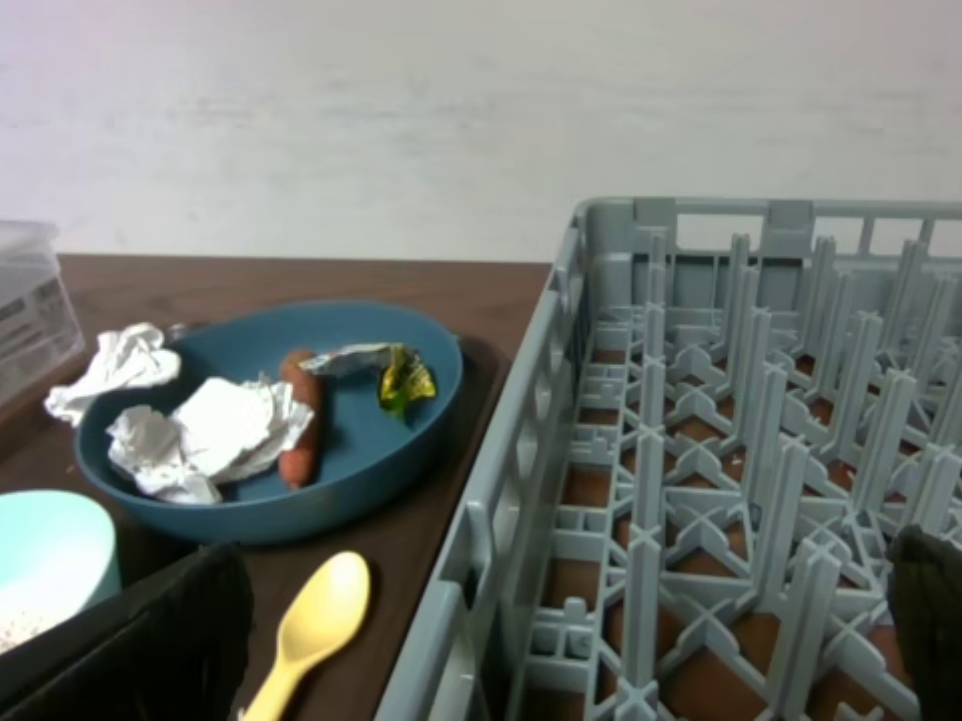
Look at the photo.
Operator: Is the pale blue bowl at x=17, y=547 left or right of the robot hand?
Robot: left
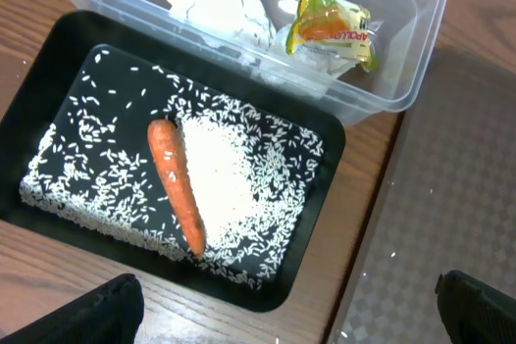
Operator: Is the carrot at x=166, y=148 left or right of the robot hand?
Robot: left
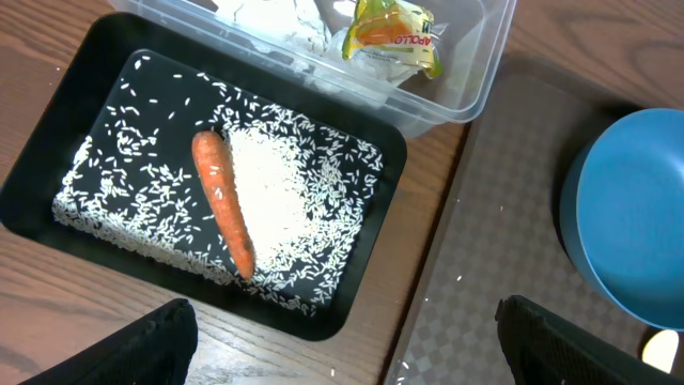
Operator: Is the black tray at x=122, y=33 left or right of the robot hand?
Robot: left
